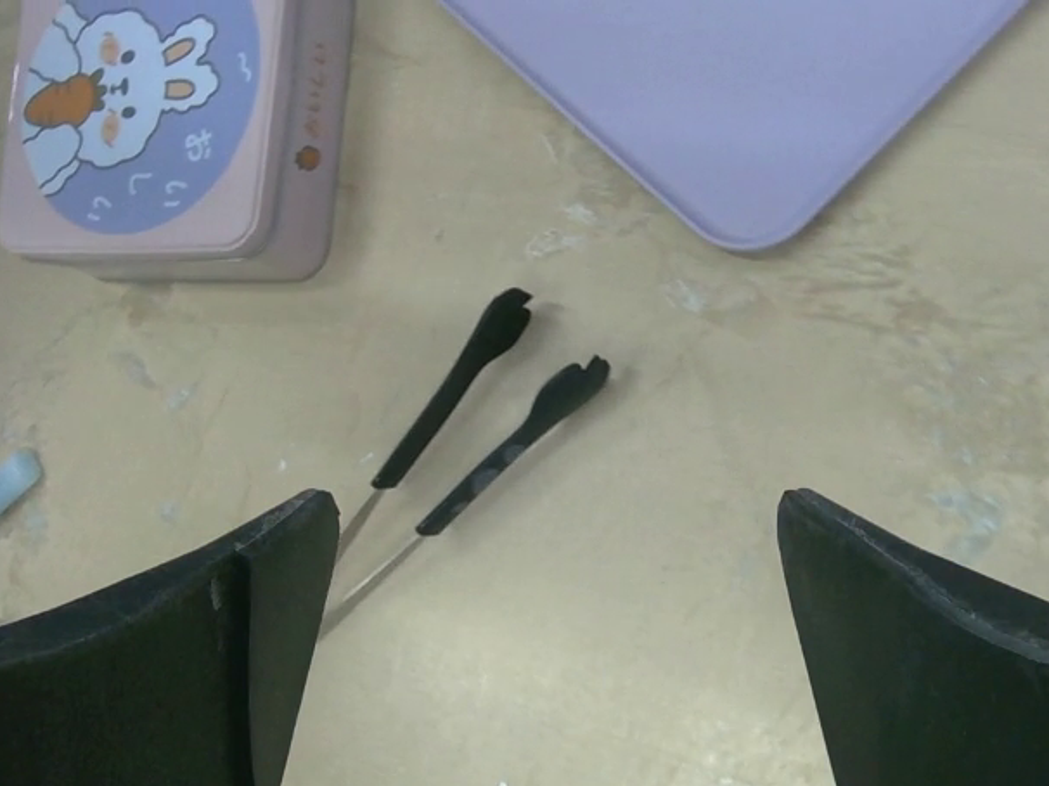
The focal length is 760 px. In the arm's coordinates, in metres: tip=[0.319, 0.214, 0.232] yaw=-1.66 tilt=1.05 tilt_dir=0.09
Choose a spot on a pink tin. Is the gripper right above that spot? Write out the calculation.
Pink tin: at (180, 94)
Spot straight below the gripper: (705, 513)
Error right in the picture ~ -0.258 m
Error up in the picture ~ 0.222 m
Picture right, in the arm's axes = (cos(yaw), sin(yaw)) = (cos(-1.66), sin(-1.66)) = (-0.089, -0.996)
Picture up, in the arm's axes = (-sin(yaw), cos(yaw)) = (0.996, -0.089)
Move = error right * picture right + error up * picture up = -0.258 * (-0.089, -0.996) + 0.222 * (0.996, -0.089) = (0.244, 0.237) m
Target = tip + move = (0.319, 0.214) + (0.244, 0.237) = (0.563, 0.451) m
Length of the move = sqrt(0.244**2 + 0.237**2) = 0.340 m
Lined up (within 0.02 m)? 0.340 >= 0.02, so no
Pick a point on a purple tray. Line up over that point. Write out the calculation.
Purple tray: at (746, 96)
Spot straight below the gripper: (705, 513)
Error right in the picture ~ 0.028 m
Error up in the picture ~ 0.201 m
Picture right, in the arm's axes = (cos(yaw), sin(yaw)) = (cos(-1.66), sin(-1.66)) = (-0.089, -0.996)
Picture up, in the arm's axes = (-sin(yaw), cos(yaw)) = (0.996, -0.089)
Move = error right * picture right + error up * picture up = 0.028 * (-0.089, -0.996) + 0.201 * (0.996, -0.089) = (0.198, -0.046) m
Target = tip + move = (0.319, 0.214) + (0.198, -0.046) = (0.517, 0.168) m
Length of the move = sqrt(0.198**2 + (-0.046)**2) = 0.203 m
Lined up before the move (within 0.02 m)? 0.203 >= 0.02, so no
